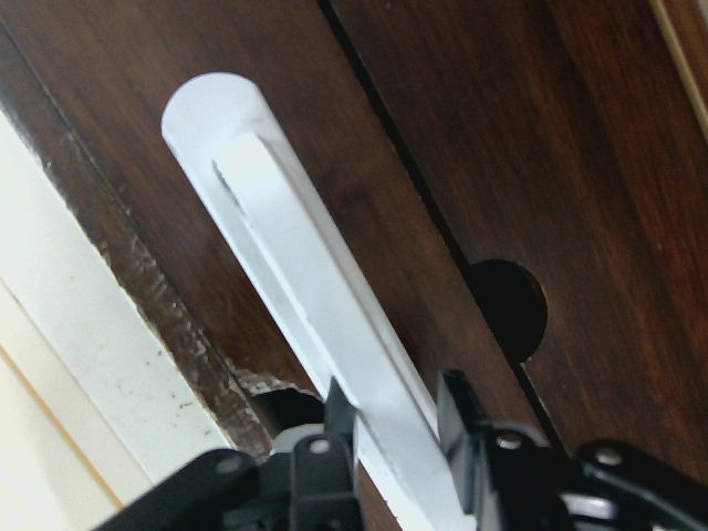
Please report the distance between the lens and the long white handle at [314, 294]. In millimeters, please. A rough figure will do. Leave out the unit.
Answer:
134
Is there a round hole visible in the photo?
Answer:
Yes, there is.
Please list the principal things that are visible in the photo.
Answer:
Black gripper jaws, a long white object, dark brown wooden boards, and a pale surface.
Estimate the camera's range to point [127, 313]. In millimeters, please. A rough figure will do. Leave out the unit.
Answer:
155
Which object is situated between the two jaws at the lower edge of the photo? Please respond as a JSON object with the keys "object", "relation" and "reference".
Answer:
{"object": "long white object with a rounded end", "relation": "between", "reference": "black gripper jaws"}
